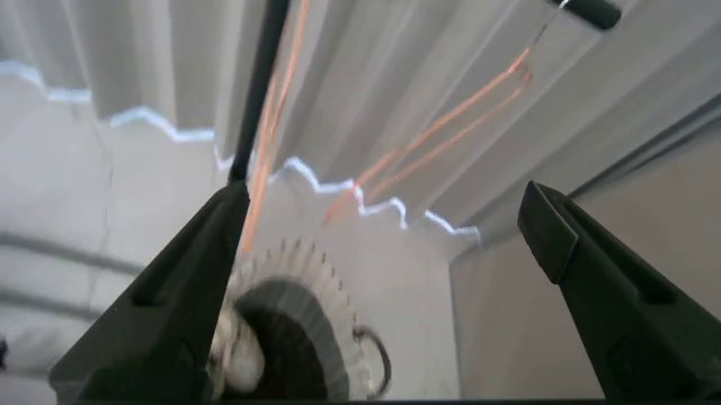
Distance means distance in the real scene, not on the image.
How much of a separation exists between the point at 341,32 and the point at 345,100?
22.3 cm

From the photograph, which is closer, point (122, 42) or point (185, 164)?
point (122, 42)

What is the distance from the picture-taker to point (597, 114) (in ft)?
3.534

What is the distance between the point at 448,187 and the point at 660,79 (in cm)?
67.6

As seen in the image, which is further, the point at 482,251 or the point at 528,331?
the point at 482,251

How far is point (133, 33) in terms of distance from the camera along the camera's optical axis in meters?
1.050

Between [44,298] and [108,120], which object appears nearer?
[44,298]

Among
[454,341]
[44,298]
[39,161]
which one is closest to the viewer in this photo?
[44,298]

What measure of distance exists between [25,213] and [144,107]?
0.488 m

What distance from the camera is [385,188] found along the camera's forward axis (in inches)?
55.56

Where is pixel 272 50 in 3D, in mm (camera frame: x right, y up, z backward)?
(-80, 146, -345)

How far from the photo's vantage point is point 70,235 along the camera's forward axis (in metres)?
1.042

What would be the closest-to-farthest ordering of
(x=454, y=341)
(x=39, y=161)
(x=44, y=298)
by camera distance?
(x=44, y=298), (x=39, y=161), (x=454, y=341)

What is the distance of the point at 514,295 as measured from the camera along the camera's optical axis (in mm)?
1213

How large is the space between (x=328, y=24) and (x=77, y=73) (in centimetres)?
89.7

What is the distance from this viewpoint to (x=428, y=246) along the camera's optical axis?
154.4cm

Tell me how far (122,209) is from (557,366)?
4.472ft

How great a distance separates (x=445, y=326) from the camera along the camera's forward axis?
1.381m

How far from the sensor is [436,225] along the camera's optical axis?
160.2cm

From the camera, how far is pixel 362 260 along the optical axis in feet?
4.542

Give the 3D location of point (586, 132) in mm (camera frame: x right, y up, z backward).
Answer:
(735, 226, -1148)

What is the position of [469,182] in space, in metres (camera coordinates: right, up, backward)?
(0.429, 0.077, -1.379)

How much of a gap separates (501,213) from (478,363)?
618 mm
